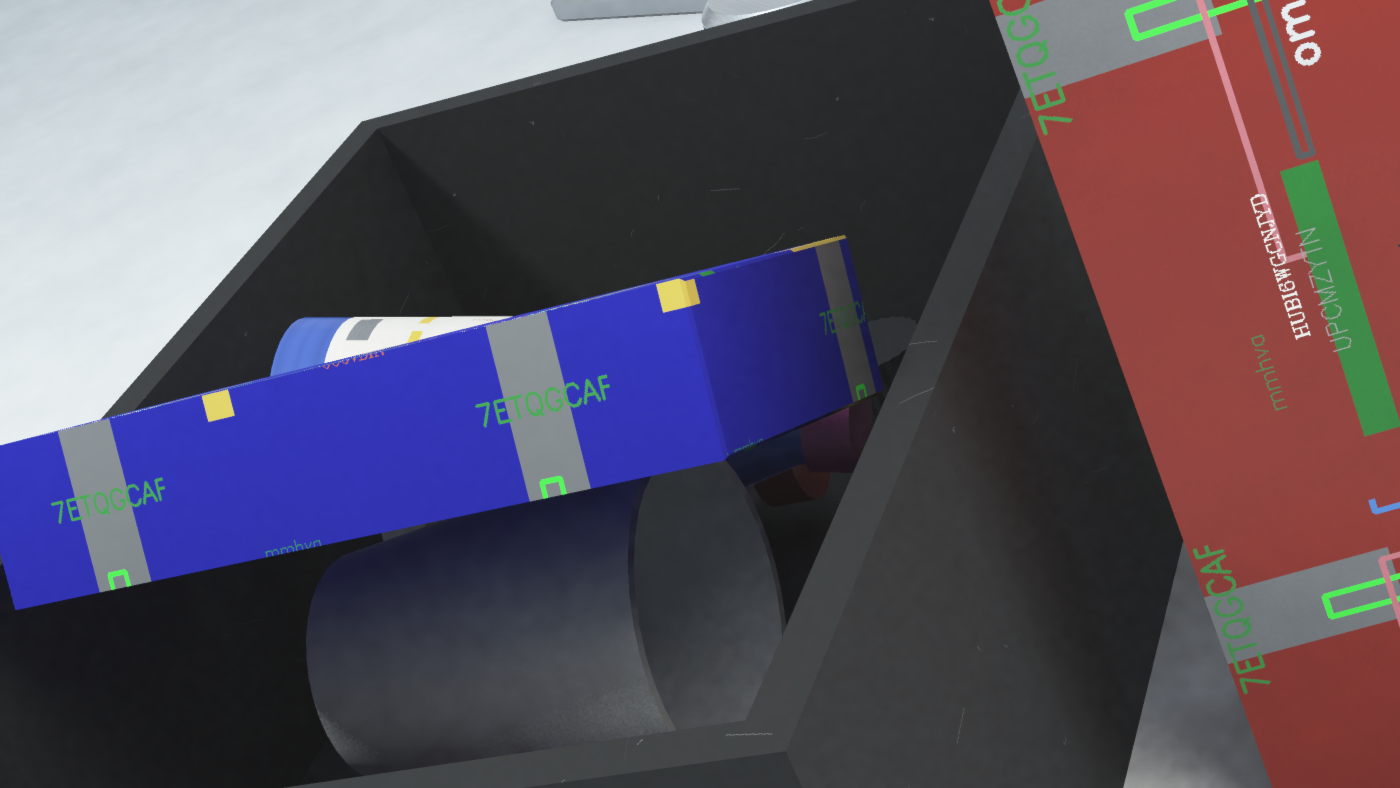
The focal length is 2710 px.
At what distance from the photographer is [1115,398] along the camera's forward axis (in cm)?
67.1

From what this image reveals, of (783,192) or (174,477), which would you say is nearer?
(174,477)

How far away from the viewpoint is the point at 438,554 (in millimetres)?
672

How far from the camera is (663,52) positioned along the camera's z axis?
0.82m

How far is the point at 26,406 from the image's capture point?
113.5cm

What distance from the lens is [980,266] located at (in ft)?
1.97

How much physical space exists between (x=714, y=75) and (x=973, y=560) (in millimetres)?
296

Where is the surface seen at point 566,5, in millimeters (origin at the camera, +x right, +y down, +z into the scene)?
(-65, -189, 1315)

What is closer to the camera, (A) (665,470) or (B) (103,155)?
(A) (665,470)

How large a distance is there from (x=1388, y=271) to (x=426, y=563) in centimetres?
25.8

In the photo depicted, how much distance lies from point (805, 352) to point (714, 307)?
4.4 cm

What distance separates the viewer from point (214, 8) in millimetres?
1632

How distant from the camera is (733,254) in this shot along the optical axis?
2.793 feet

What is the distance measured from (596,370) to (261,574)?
0.746 feet

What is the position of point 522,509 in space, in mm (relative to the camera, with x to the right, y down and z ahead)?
(-44, 28, 667)

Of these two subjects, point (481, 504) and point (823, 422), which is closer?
point (481, 504)

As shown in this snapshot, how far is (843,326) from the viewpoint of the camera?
2.062 feet

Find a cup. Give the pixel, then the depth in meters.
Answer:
(548, 624), 0.642 meters
